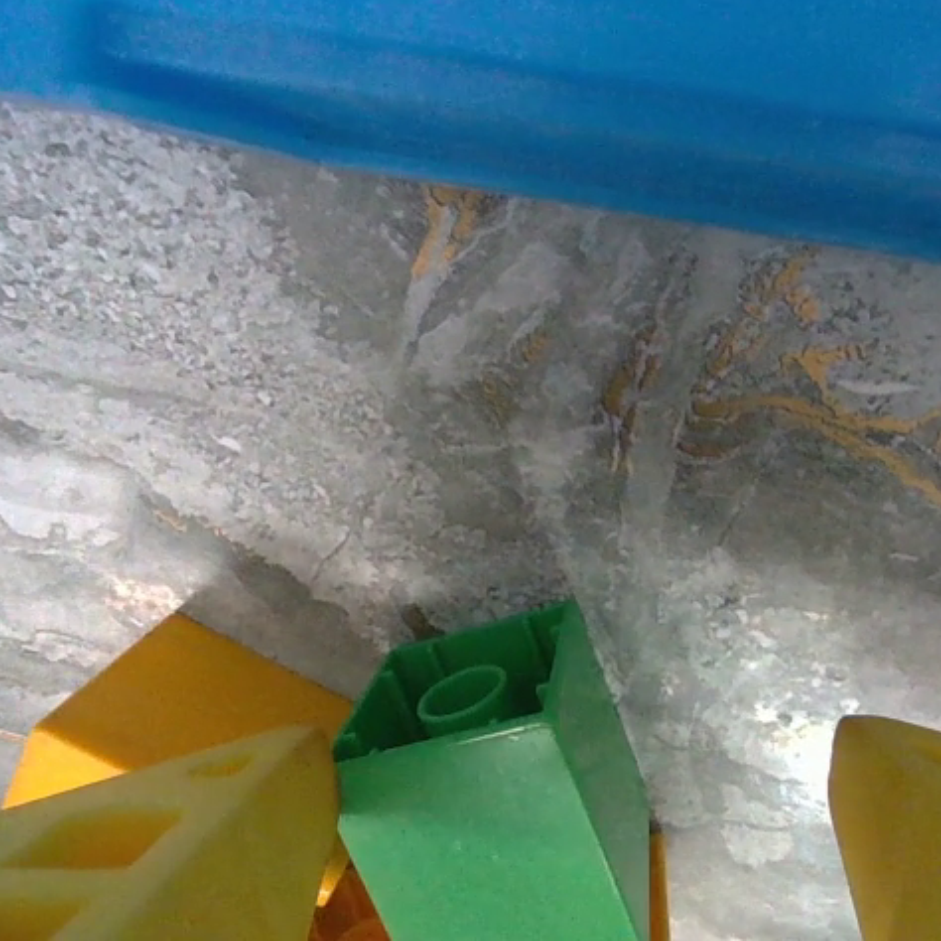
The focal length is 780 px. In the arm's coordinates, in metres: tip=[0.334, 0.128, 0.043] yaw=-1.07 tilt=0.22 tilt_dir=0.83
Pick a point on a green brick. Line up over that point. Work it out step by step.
Green brick: pixel (485, 783)
Where the gripper would land: (583, 759)
Offset right in the image ≈ -0.012 m
Offset up in the image ≈ -0.001 m
Image right, in the arm's axes = (cos(yaw), sin(yaw)) = (cos(-1.07), sin(-1.07)) = (0.480, -0.877)
Image up, in the arm's axes = (-sin(yaw), cos(yaw)) = (0.877, 0.480)
Move = offset right × image right + offset up × image up = -0.012 × (0.480, -0.877) + (-0.001) × (0.877, 0.480) = (-0.007, 0.010) m
Target = tip + move = (0.334, 0.128) + (-0.007, 0.010) = (0.327, 0.138) m
Length of the move = √((-0.007)² + 0.010²) = 0.012 m
Lined up before moving (within 0.02 m)? 0.012 < 0.02, so yes
